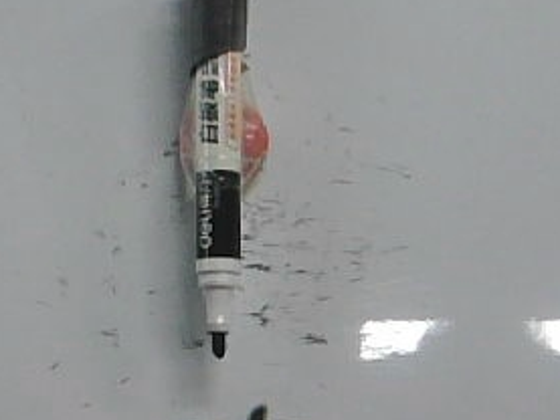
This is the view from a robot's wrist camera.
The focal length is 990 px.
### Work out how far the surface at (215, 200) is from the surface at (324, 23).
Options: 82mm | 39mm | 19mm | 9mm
82mm

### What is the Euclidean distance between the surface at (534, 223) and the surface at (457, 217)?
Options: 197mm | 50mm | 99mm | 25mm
25mm

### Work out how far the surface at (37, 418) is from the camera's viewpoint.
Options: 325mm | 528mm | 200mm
325mm

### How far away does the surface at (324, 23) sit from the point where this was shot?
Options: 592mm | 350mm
350mm

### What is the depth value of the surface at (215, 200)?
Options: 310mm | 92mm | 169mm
310mm

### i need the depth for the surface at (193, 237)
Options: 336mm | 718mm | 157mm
336mm

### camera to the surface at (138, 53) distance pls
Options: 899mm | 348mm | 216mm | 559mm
348mm

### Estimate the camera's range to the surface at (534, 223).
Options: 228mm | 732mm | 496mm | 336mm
336mm

